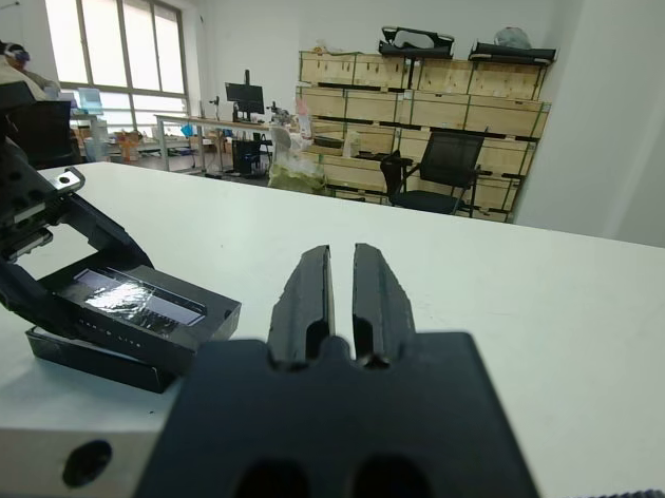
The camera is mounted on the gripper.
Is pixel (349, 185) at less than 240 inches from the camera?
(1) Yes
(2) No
(1)
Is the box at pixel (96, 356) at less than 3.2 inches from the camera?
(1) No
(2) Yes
(1)
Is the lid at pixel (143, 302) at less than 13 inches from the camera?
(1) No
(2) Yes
(2)
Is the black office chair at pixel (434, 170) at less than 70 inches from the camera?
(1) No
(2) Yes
(1)
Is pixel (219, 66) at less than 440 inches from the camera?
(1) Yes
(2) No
(1)
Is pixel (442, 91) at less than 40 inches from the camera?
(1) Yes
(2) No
(2)
